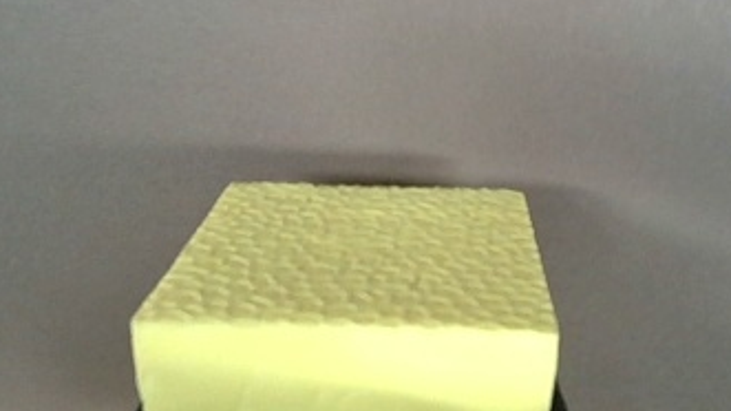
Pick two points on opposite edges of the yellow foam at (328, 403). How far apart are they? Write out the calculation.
Real size ≈ 5.7 cm
Opposite edges: (142, 403), (548, 403)
Size in the image = 548 - 142 = 406 px
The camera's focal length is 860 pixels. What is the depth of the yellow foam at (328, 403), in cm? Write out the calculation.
Depth = focal length * real size / size in the image = 860 * 5.7 / 406 = 12.1 cm
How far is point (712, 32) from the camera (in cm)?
19.6
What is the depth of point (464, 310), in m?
0.12
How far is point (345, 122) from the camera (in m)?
0.20
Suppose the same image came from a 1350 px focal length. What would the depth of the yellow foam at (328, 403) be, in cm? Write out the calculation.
Depth = focal length * real size / size in the image = 1350 * 5.7 / 406 = 19.0 cm
